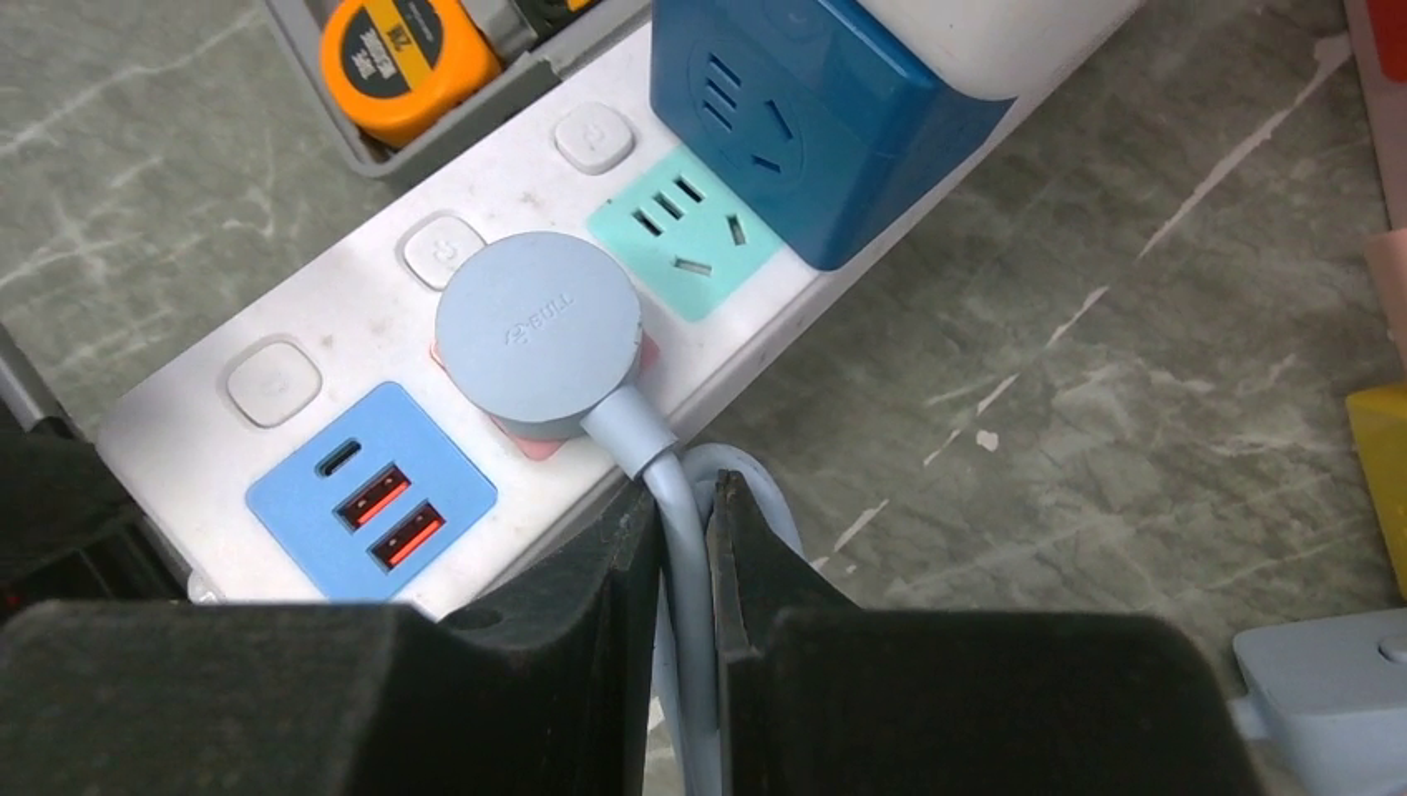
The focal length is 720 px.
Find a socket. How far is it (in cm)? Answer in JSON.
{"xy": [676, 224], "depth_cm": 15.5}
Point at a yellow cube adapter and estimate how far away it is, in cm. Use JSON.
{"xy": [1374, 405], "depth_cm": 20.1}
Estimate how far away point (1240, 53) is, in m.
0.228
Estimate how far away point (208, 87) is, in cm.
30.1
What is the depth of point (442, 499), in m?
0.132
